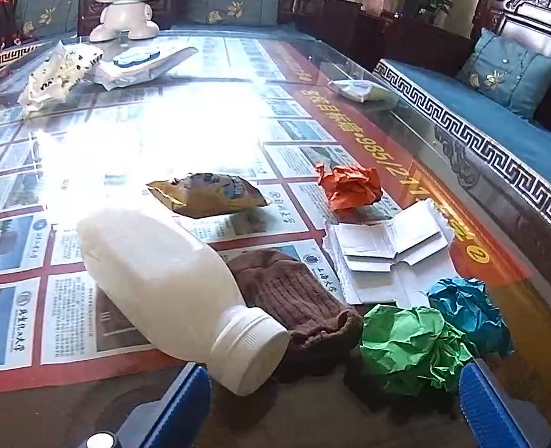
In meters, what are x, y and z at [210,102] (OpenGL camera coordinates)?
(-0.098, 0.177, -0.518)

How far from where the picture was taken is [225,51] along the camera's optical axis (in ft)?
2.777

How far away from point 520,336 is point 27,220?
40.9 cm

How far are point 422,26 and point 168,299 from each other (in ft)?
5.846

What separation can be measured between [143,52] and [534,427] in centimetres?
70.3

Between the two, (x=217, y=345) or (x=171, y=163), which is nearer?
(x=217, y=345)

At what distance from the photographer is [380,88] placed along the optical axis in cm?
63.9

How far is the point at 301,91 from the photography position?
0.621 m

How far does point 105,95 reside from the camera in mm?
519

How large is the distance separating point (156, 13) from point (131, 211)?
163.6 centimetres

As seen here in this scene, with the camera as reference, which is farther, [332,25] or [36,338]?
[332,25]

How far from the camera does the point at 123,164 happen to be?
1.156 feet

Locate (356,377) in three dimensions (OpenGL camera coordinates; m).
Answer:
(0.044, -0.086, -0.194)

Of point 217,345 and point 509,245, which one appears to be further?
point 509,245

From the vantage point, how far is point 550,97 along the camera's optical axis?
1.202 meters

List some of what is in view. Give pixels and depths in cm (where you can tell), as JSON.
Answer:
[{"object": "white plastic bottle", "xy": [177, 288], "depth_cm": 16.9}, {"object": "brown knitted cloth", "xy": [298, 304], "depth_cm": 21.8}, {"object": "glass-topped table", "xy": [31, 155]}, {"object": "green crumpled paper ball", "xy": [413, 349], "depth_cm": 17.9}, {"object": "red crumpled paper ball", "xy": [350, 185], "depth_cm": 30.0}, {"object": "teal crumpled paper ball", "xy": [471, 310], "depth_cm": 19.6}]

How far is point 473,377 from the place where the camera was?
9.6cm

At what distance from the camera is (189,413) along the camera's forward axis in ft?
0.319
